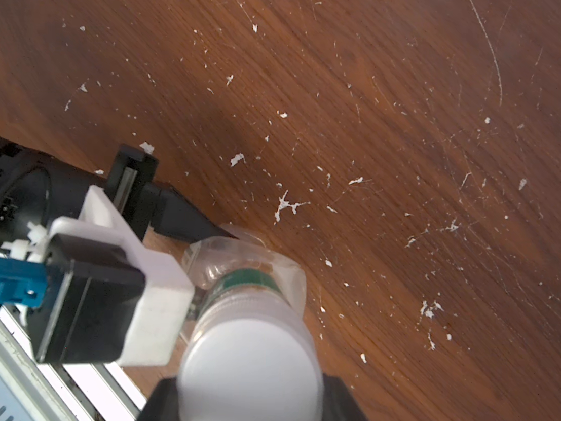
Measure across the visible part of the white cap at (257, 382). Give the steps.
Physical span ≈ 3.7 cm
Edges: (177, 382), (322, 382)
Span in the image = 322 - 177 = 145 px
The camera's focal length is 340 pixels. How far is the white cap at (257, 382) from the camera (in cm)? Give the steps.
Depth = focal length × physical span / span in the image = 340 × 3.7 / 145 = 8.7 cm
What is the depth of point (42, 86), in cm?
31.9
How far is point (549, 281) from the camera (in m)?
0.283
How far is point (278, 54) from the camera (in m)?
0.307
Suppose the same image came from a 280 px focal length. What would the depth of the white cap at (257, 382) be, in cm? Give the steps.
Depth = focal length × physical span / span in the image = 280 × 3.7 / 145 = 7.1 cm
